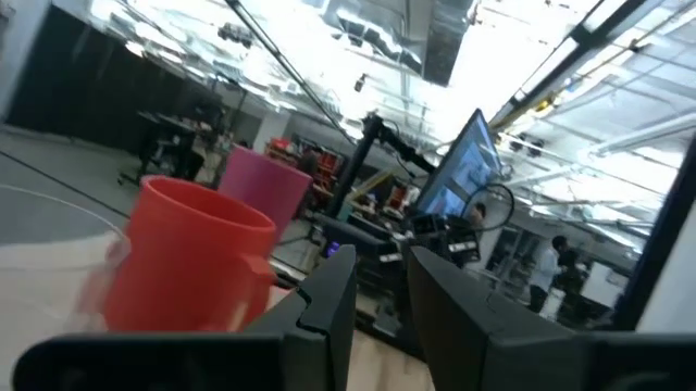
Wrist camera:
Operator: How much depth separates the surface at x=482, y=302 from the surface at x=481, y=158 in cm? Answer in a sentence.
Robot: The surface at x=481, y=158 sits deeper in the scene than the surface at x=482, y=302, by 127.2 centimetres.
Operator: Measured from the camera, is the surface at x=345, y=204 farther than the surface at x=119, y=307?
Robot: yep
Operator: The surface at x=119, y=307 and the surface at x=399, y=304: distance in cm? Answer in a sentence.
Robot: The actual distance between the surface at x=119, y=307 and the surface at x=399, y=304 is close to 70.6 centimetres.
Operator: From the camera, how far is the surface at x=336, y=320 in cm? Answer in a sentence.
Robot: The estimated depth of the surface at x=336, y=320 from the camera is 6.5 centimetres.
Operator: Which one is less deep in the scene, the surface at x=458, y=193 or the surface at x=399, y=304? Answer in a sentence.
Robot: Weighing the surface at x=458, y=193 against the surface at x=399, y=304 for camera distance, the nearer is the surface at x=399, y=304.
Operator: how far is the surface at x=336, y=320 from the surface at x=482, y=302 in real life
In cm, please. Answer in a sentence.
Robot: Measured in 3D, the distance from the surface at x=482, y=302 to the surface at x=336, y=320 is 2.9 centimetres.
